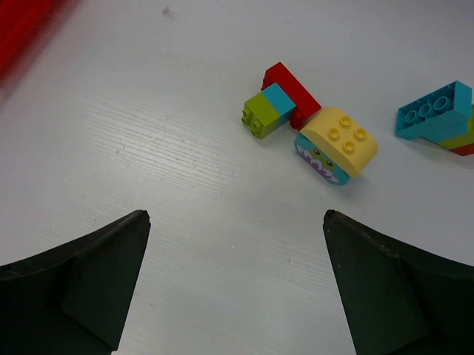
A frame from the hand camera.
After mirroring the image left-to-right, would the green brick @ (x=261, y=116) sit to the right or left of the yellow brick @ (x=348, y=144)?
Right.
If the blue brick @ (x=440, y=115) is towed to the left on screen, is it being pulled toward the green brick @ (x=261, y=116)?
Yes.
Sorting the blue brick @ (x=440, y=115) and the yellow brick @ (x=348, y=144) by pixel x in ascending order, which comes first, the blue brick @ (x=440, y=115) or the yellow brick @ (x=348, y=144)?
The yellow brick.
